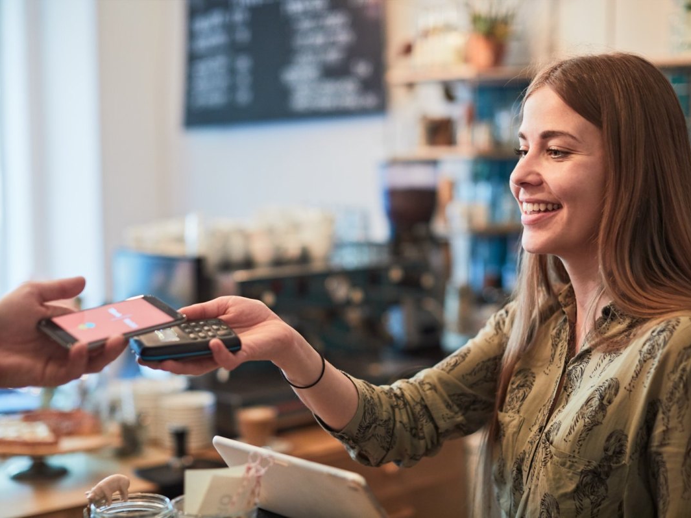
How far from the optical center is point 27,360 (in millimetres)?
1132

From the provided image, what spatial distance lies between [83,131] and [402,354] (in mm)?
1913

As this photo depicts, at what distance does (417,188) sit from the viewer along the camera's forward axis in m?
3.24

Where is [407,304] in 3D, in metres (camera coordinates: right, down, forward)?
(0.22, 0.16, 3.02)

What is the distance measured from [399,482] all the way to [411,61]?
161 centimetres

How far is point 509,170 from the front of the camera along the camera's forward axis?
335 cm

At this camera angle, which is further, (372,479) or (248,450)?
(372,479)

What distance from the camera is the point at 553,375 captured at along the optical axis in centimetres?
141

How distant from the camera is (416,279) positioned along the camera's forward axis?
305 centimetres

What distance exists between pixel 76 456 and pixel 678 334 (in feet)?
5.26

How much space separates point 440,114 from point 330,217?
89cm

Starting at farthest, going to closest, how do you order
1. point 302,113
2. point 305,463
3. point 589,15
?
point 302,113 → point 589,15 → point 305,463

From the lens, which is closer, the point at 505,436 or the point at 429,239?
the point at 505,436

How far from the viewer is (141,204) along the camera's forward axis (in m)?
4.16

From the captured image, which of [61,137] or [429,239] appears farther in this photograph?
[61,137]

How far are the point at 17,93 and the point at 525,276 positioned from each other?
3.20m

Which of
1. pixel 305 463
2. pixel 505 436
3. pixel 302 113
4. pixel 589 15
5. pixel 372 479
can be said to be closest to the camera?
pixel 305 463

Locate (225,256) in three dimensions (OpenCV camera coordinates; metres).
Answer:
(-0.37, -0.01, 2.66)

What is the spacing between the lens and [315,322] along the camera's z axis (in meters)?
2.69

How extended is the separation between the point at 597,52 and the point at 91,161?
2.96 metres

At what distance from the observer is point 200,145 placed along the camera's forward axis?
444cm

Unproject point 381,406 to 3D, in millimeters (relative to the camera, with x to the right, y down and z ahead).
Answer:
(61, 250, 1455)

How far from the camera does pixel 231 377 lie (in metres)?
2.58
